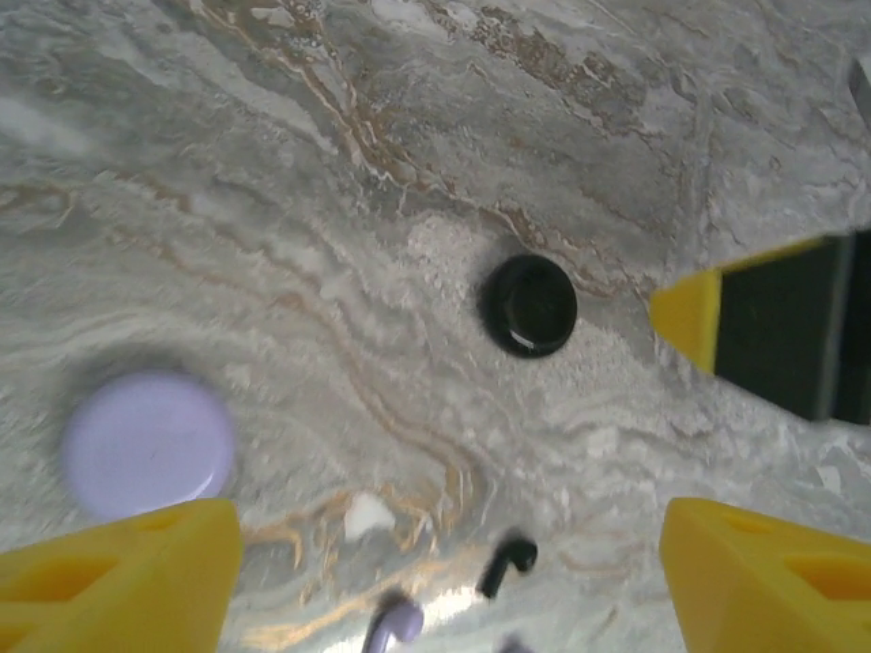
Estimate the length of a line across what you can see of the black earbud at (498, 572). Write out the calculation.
Actual size ≈ 3.2 cm
Endpoints: (480, 591), (531, 540)
Apparent size = √((531 - 480)² + (591 - 540)²) = 72 px
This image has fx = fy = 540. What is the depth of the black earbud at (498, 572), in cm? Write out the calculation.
Depth = focal length × actual size / apparent size = 540 × 3.2 / 72 = 24.0 cm
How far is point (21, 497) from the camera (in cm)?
16.2
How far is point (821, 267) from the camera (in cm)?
15.7
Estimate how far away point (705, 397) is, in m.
0.326
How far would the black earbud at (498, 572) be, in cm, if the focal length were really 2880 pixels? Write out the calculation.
Depth = focal length × actual size / apparent size = 2880 × 3.2 / 72 = 128.0 cm
